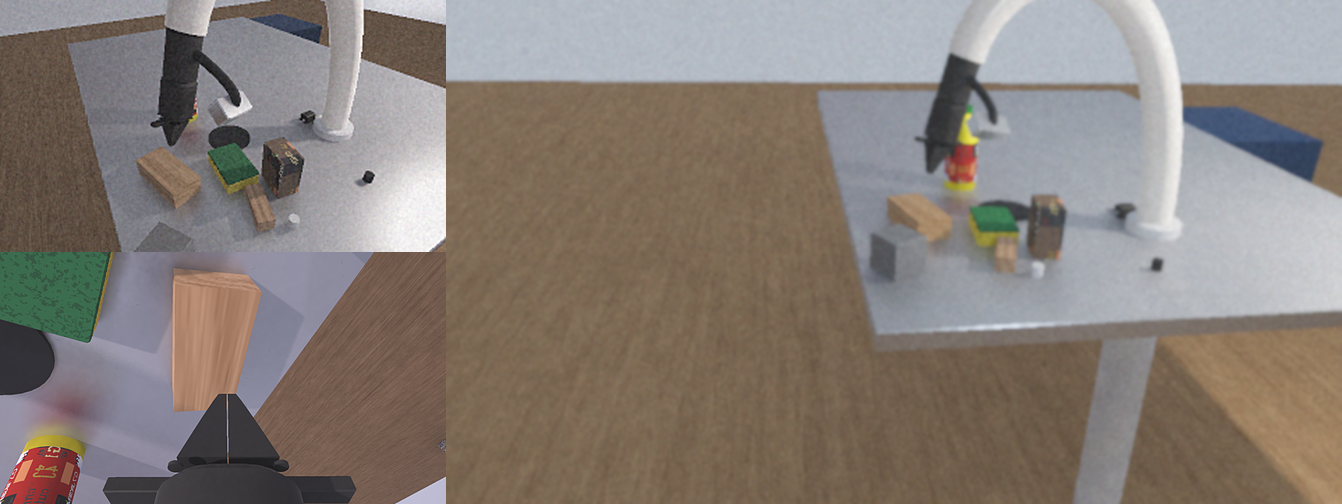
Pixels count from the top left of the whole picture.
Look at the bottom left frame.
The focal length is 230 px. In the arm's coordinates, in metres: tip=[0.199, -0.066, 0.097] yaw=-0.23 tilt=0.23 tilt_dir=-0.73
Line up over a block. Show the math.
Block: pixel (209, 334)
Going straight down, the gripper lands at: (209, 336)
Error right in the picture ≈ 0.001 m
Error up in the picture ≈ 0.001 m
Picture right, in the arm's axes = (cos(yaw), sin(yaw)) = (cos(-0.23), sin(-0.23)) = (0.974, -0.228)
Picture up, in the arm's axes = (-sin(yaw), cos(yaw)) = (0.228, 0.974)
Move = error right * picture right + error up * picture up = 0.001 * (0.974, -0.228) + 0.001 * (0.228, 0.974) = (0.001, 0.001) m
Goal = tip + move = (0.199, -0.066) + (0.001, 0.001) = (0.200, -0.065) m
Length of the move = sqrt(0.001^2 + 0.001^2) = 0.001 m
Lined up before moving (within 0.02 m)? 0.001 < 0.02, so yes
